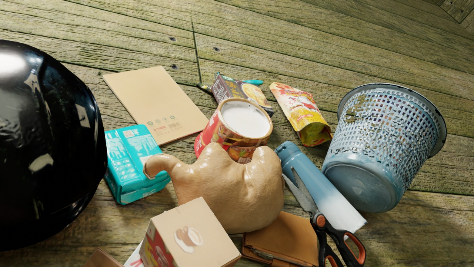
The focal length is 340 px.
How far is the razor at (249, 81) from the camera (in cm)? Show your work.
Opposite edges: (214, 74), (263, 83)
Physical size across the view ≈ 12.3 cm
Size in pixels = √((263 - 214)² + (83 - 74)²) = 50 px
Distance = focal length × physical size / size in pixels = 340 × 12.3 / 50 = 83.6 cm
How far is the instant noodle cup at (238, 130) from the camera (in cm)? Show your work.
Opposite edges: (196, 137), (269, 137)
Physical size across the view ≈ 14.0 cm
Size in pixels = 269 - 196 = 73 px
Distance = focal length × physical size / size in pixels = 340 × 14.0 / 73 = 65.2 cm
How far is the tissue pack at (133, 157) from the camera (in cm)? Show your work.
Opposite edges: (119, 128), (143, 198)
Physical size across the view ≈ 12.1 cm
Size in pixels = √((143 - 119)² + (198 - 128)²) = 74 px
Distance = focal length × physical size / size in pixels = 340 × 12.1 / 74 = 55.6 cm
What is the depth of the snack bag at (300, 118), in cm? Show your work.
Opposite edges: (276, 82), (314, 146)
Physical size across the view ≈ 18.6 cm
Size in pixels = √((314 - 276)² + (146 - 82)²) = 74 px
Distance = focal length × physical size / size in pixels = 340 × 18.6 / 74 = 85.5 cm
